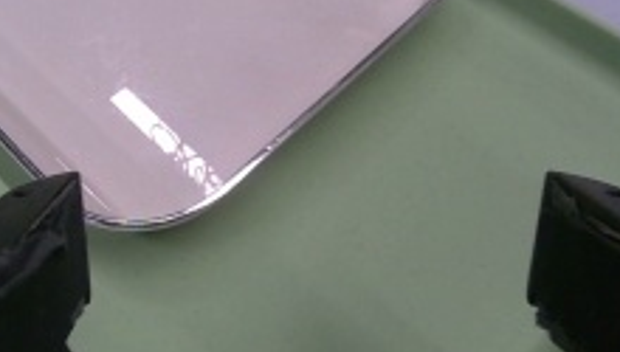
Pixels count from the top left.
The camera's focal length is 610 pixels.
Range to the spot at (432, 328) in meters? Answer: Roughly 0.161 m from the viewpoint.
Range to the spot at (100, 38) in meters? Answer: Roughly 0.202 m from the viewpoint.
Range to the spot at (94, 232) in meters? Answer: Roughly 0.169 m from the viewpoint.
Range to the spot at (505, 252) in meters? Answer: Roughly 0.172 m from the viewpoint.
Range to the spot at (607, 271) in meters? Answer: Roughly 0.081 m from the viewpoint.
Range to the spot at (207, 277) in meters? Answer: Roughly 0.165 m from the viewpoint.
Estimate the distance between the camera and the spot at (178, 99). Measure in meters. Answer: The camera is 0.191 m from the spot at (178, 99).
